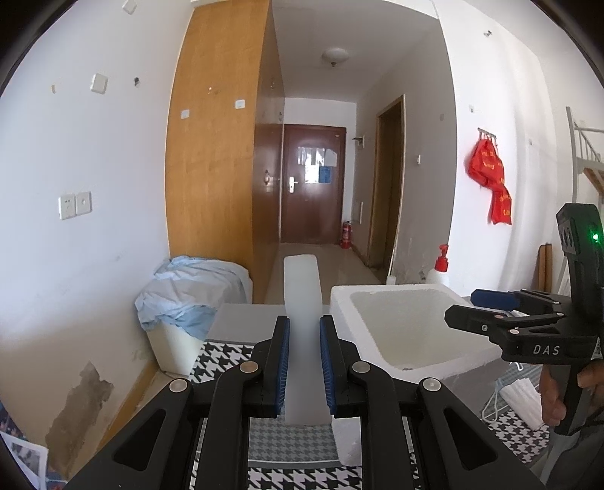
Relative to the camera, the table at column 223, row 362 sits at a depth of 36 centimetres.
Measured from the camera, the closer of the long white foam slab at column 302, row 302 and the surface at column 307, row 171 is the long white foam slab at column 302, row 302.
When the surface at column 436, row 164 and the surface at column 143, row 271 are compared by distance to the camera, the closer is the surface at column 143, row 271.
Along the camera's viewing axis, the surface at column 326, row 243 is 400 centimetres out.
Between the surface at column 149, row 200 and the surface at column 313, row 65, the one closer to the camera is the surface at column 149, row 200.
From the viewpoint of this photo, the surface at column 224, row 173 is 124 centimetres away.
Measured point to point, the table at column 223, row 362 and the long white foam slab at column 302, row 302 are 31 centimetres apart.
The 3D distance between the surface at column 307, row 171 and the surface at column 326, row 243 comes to 127 centimetres.
